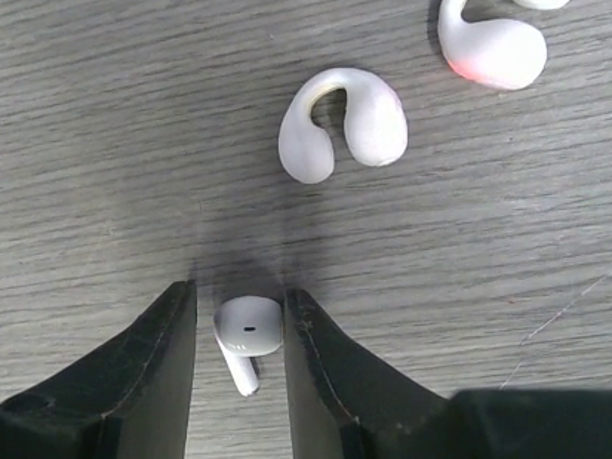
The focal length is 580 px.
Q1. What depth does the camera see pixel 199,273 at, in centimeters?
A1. Somewhere near 14.8 centimeters.

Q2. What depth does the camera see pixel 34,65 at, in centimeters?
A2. Somewhere near 12.9 centimeters.

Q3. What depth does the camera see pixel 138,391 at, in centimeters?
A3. Somewhere near 7.8 centimeters.

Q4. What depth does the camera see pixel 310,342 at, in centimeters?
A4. Somewhere near 10.3 centimeters.

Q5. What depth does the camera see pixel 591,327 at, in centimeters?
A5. Somewhere near 15.0 centimeters.

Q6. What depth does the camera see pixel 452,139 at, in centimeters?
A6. Somewhere near 13.3 centimeters.

